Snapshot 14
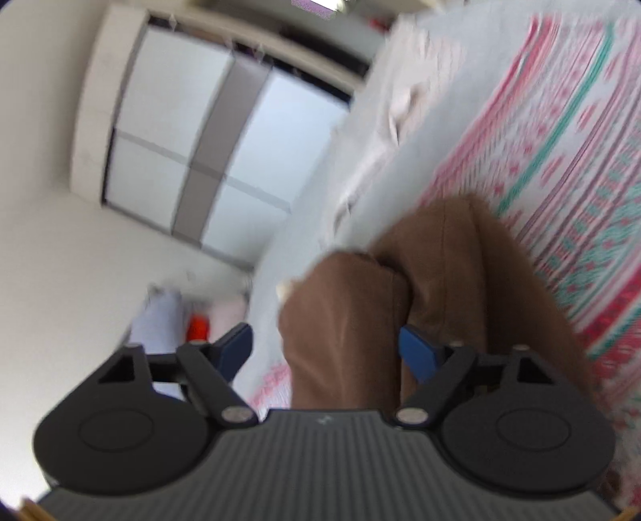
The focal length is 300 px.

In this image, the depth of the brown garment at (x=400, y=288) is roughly 184 millimeters.
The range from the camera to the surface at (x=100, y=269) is 1725 millimeters.
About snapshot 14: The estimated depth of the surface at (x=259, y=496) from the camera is 36 millimeters.
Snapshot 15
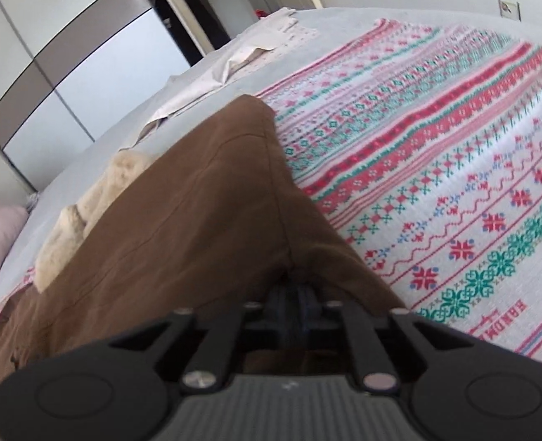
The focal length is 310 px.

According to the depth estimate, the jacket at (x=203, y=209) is 206 millimeters from the camera.
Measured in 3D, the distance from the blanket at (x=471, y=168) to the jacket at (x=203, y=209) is 182 millimeters.
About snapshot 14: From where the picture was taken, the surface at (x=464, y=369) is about 75 millimeters away.
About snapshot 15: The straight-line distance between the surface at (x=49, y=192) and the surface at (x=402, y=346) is 1421 millimeters.
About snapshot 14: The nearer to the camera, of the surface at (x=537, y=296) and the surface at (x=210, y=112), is the surface at (x=537, y=296).
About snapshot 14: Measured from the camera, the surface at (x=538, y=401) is 52 millimeters away.
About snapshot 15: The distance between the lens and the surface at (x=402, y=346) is 72 millimeters.
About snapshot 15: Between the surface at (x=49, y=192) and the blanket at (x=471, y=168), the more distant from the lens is the surface at (x=49, y=192).
